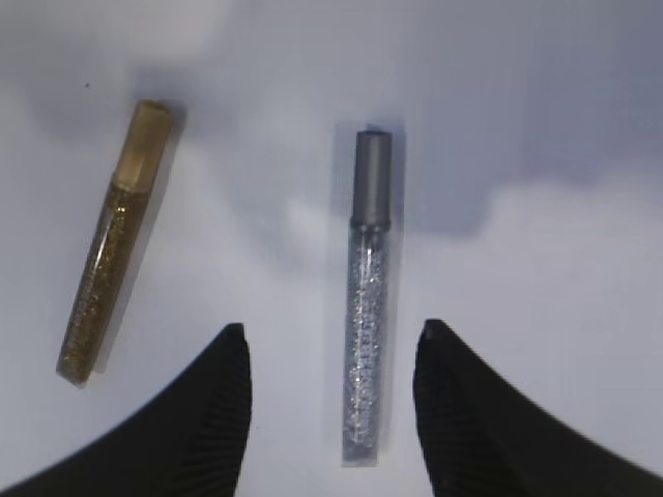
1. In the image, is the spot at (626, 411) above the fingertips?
no
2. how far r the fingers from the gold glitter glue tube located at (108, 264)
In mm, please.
115
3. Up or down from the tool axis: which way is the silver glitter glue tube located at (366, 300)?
down
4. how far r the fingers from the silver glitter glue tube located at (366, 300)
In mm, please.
53
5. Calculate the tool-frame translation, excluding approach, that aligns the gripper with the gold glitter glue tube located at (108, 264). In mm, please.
left 84, down 21
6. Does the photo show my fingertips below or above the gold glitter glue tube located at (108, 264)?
below
